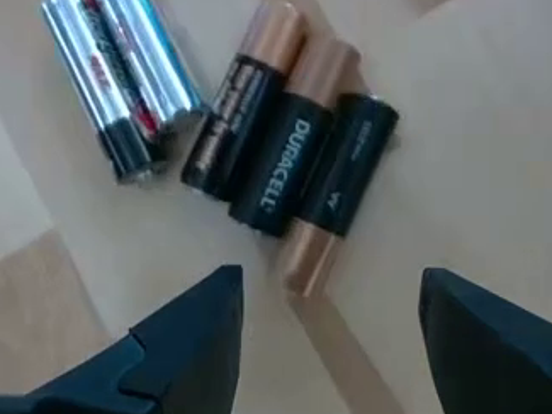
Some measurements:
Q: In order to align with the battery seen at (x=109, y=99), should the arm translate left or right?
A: left
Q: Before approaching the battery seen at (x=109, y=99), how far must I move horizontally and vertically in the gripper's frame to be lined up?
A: 2.0 inches to the left; 1.3 inches up
